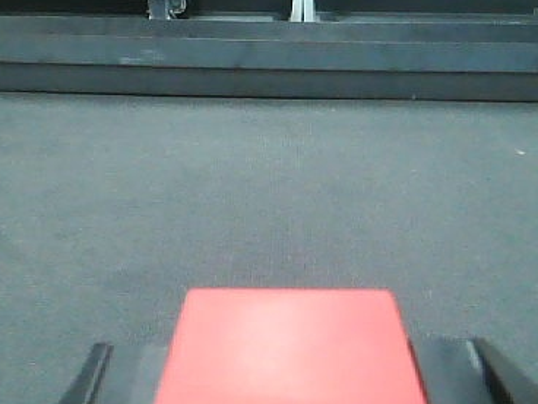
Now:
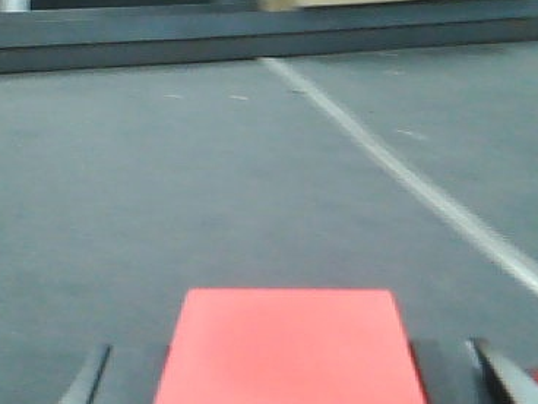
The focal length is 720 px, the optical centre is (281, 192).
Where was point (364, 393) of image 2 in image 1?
moved
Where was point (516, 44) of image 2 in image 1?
out of view
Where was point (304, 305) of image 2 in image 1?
moved
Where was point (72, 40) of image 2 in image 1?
[394, 65]
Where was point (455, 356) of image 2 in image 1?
on the gripper
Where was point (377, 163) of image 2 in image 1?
out of view
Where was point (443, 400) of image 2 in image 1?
on the gripper
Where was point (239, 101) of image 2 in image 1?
out of view
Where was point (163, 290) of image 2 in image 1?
out of view
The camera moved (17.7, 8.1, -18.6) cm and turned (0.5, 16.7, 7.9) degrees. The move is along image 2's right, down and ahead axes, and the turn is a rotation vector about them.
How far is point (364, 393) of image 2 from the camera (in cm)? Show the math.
Match in image 1: it moved, so can't triangulate
Depth ≈ 9.4 cm
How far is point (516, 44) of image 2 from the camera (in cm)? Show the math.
Match in image 1: out of view, so can't triangulate
Depth ≈ 132.0 cm
